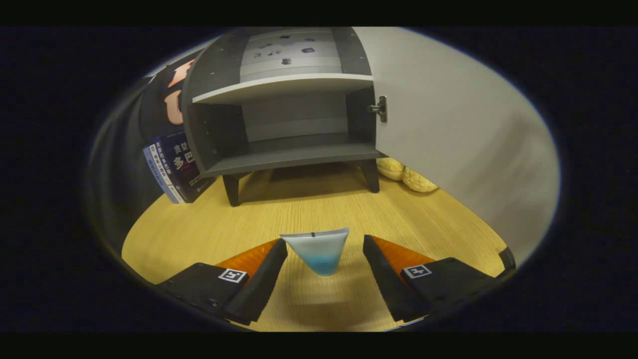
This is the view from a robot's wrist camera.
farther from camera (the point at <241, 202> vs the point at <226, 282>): The point at <241, 202>
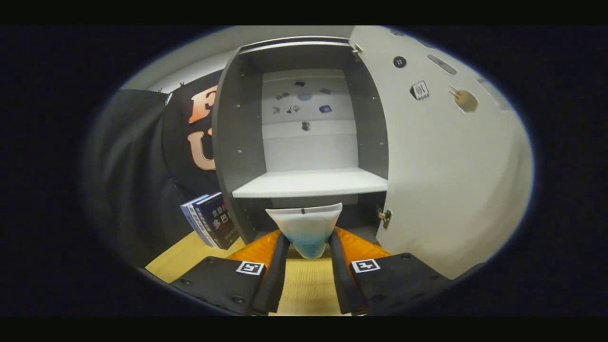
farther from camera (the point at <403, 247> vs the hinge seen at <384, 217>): The hinge seen at <384, 217>
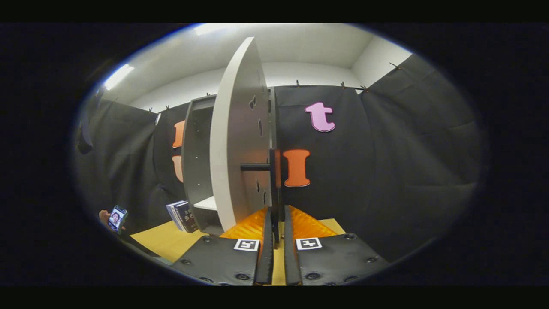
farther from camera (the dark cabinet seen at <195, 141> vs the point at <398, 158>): The point at <398, 158>
